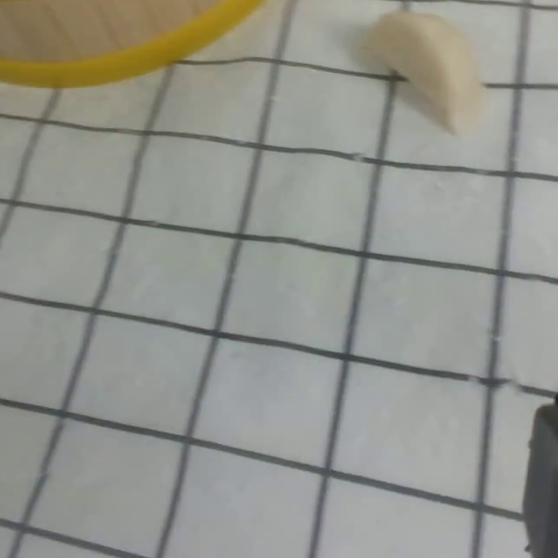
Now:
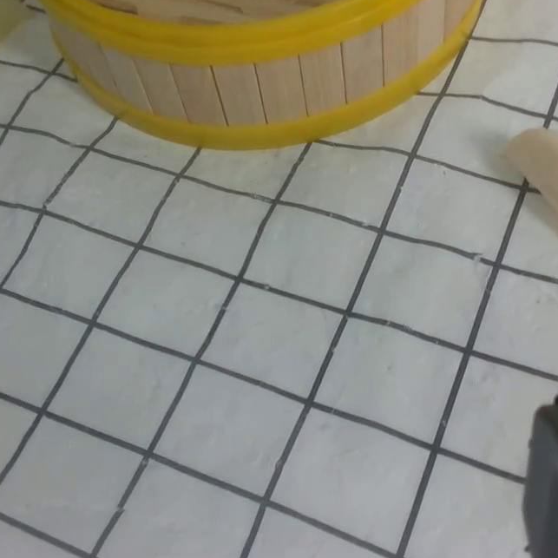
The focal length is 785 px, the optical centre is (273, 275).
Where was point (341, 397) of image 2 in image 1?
[247, 323]
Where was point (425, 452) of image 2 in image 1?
[337, 362]
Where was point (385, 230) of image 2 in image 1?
[263, 145]
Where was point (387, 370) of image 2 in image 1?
[286, 286]
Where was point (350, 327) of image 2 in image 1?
[245, 250]
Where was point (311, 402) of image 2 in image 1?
[218, 333]
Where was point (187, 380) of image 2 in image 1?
[90, 332]
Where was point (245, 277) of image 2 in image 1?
[130, 217]
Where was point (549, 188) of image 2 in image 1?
[416, 73]
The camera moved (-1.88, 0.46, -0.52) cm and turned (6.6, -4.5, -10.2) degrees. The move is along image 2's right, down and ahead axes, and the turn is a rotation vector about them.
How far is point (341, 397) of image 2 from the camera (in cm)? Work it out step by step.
In image 1: (247, 323)
Lens distortion: small
Without the rotation = (247, 323) rotated by (-6.6, 4.5, 10.2) degrees = (292, 414)
Shift in x = 292 - 341 = -49 px
Pixels from centre = 292 - 273 = 19 px
Depth = (focal length * move right - pixels from centre * move ahead) / shift = (785 * (-1.88) - 19 * (-0.52)) / (-49) = (-1475.8 - (-9.88)) / (-49) = -1465.92 / (-49) = 29.9 cm
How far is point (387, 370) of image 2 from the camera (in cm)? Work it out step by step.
In image 1: (286, 286)
Lens distortion: small
Without the rotation = (286, 286) rotated by (-6.6, 4.5, 10.2) degrees = (338, 384)
Shift in x = 338 - 387 = -49 px
Pixels from centre = 338 - 273 = 65 px
Depth = (focal length * move right - pixels from centre * move ahead) / shift = (785 * (-1.88) - 65 * (-0.52)) / (-49) = (-1475.8 - (-33.8)) / (-49) = -1442 / (-49) = 29.4 cm
